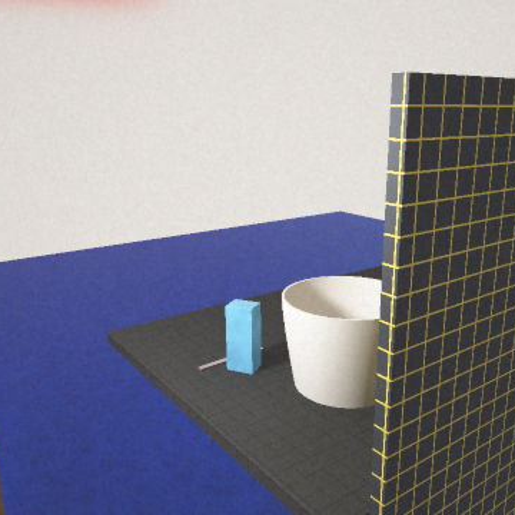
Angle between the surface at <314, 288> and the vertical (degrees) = 5
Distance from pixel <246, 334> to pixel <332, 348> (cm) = 21.3
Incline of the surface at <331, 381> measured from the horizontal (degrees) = 80
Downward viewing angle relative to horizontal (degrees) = 15
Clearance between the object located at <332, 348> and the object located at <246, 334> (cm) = 5.9
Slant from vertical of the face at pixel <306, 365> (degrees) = 9
